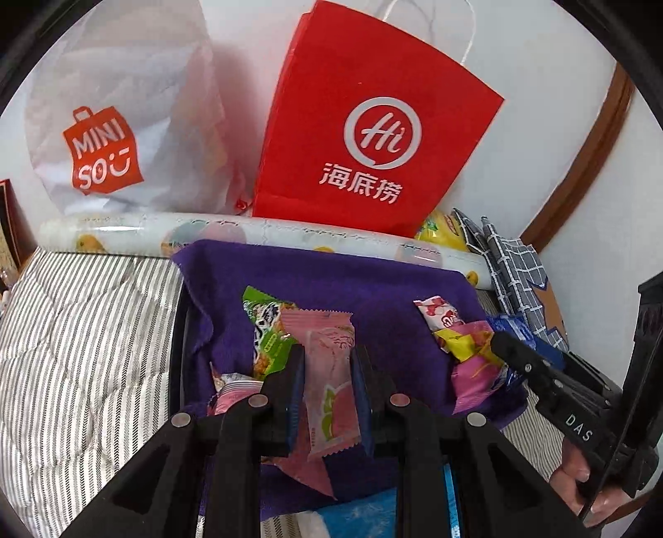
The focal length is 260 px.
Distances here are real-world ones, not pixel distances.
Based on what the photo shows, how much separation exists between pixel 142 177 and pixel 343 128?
0.651ft

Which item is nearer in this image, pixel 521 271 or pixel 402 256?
pixel 402 256

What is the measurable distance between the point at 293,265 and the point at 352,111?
0.165 metres

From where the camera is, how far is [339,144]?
0.232 m

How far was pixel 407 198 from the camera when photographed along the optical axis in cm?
28.9

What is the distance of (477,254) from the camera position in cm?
39.7

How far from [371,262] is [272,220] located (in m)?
0.112

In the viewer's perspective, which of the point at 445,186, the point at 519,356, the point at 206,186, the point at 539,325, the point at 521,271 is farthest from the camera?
the point at 521,271

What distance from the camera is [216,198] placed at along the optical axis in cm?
24.9

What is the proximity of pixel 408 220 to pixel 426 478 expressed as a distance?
0.314 m

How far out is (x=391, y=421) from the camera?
7.1 cm

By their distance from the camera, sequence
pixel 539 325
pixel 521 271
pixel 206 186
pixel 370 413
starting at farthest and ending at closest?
1. pixel 521 271
2. pixel 539 325
3. pixel 206 186
4. pixel 370 413

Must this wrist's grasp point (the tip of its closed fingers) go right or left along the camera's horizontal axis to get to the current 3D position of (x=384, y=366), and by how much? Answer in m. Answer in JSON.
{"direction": "right", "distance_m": 0.052}

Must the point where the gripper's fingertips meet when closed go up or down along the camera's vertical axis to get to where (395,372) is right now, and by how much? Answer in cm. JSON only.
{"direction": "down", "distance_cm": 4.2}

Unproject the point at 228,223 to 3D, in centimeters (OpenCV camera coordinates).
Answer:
(-9.1, -5.9, 21.7)

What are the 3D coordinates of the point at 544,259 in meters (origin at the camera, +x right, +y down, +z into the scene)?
(0.598, -0.079, 0.508)

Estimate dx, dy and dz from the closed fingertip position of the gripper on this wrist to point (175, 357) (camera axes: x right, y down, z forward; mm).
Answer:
(-96, 10, 6)

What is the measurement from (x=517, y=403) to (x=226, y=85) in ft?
1.658

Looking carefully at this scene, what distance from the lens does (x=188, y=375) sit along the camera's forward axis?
145mm

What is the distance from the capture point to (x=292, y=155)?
23.5cm

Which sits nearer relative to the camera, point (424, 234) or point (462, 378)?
point (462, 378)

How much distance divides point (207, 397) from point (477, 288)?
407 millimetres

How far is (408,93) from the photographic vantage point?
188mm

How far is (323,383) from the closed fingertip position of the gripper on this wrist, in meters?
0.019

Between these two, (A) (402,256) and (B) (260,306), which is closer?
(B) (260,306)

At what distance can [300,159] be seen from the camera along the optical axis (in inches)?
9.42

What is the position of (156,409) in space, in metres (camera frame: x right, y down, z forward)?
(-0.120, 0.085, 0.134)
